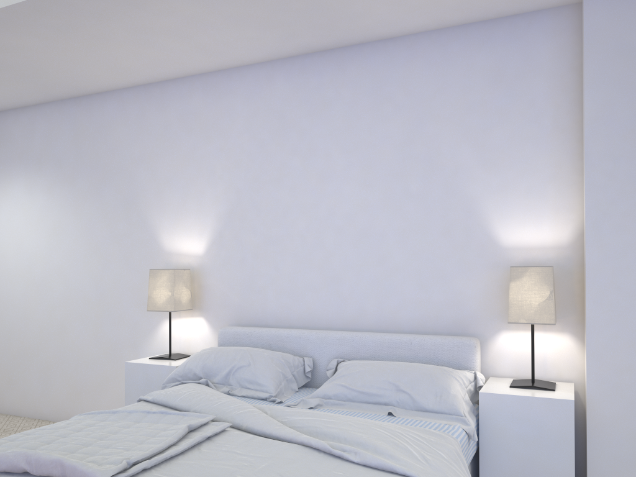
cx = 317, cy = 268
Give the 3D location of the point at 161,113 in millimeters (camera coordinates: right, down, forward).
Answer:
(-1099, -1080, 3855)

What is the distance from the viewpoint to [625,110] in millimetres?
2400

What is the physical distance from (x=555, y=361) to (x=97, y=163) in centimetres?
339

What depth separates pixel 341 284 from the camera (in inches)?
129

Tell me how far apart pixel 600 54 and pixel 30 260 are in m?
4.16

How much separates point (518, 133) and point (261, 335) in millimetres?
1831

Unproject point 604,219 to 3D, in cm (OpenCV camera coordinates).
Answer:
(127, -21, 243)

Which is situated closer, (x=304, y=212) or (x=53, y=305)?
(x=304, y=212)

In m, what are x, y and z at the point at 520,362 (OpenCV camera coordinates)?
(1.05, 0.49, 2.86)

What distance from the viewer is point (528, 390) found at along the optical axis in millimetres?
2574

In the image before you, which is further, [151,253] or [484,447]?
[151,253]

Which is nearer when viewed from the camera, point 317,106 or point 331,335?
point 331,335

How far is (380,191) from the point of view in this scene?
10.4 ft

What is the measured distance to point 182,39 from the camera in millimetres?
3168

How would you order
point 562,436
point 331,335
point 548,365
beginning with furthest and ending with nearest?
point 331,335, point 548,365, point 562,436

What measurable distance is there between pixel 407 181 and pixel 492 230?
547 mm

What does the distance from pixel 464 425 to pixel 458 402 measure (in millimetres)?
124

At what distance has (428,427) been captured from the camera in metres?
2.32

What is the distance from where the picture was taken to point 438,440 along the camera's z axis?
2.08 m

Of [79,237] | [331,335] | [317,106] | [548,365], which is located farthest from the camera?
[79,237]

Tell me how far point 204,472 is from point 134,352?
2.41 meters

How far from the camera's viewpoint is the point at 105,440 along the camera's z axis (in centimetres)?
201

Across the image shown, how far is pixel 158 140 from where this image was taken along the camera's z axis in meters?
3.87
